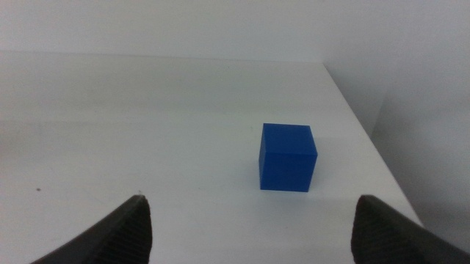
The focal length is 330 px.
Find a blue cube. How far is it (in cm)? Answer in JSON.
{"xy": [288, 151], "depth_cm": 30.6}
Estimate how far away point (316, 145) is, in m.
0.404
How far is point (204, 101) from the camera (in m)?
0.479
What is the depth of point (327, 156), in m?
0.386
